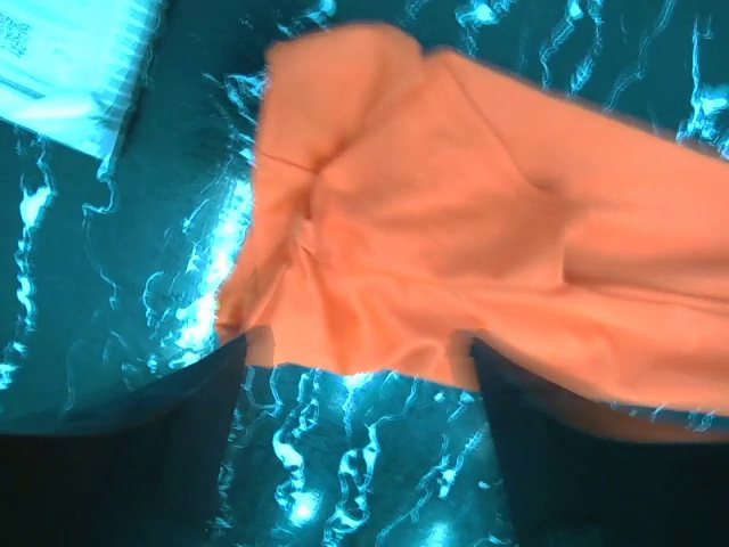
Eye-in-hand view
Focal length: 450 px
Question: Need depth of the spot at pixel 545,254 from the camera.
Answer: It's 26.4 centimetres away.

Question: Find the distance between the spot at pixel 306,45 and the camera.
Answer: Looks like 24.5 centimetres.

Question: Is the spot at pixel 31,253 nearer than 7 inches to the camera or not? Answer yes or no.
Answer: no

